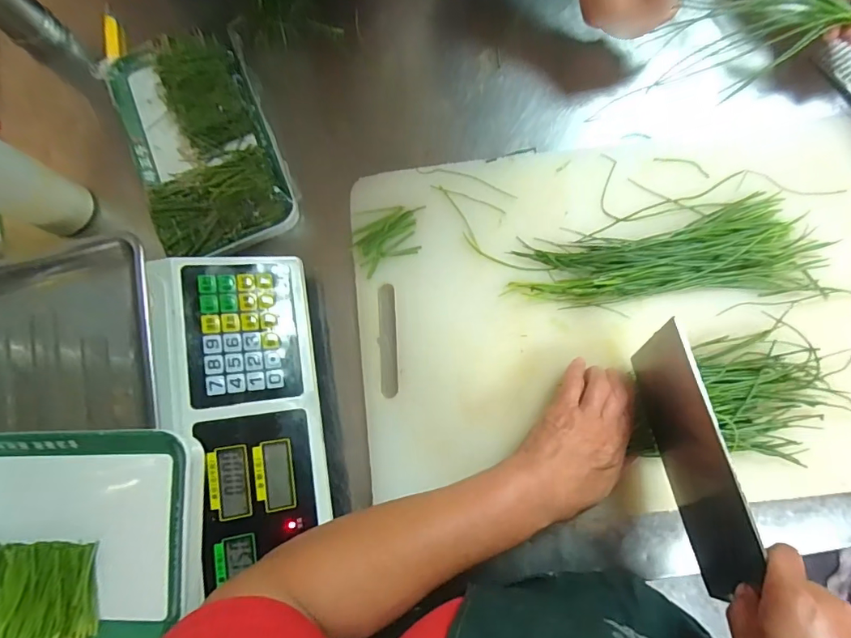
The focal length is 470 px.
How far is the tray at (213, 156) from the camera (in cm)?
48.5
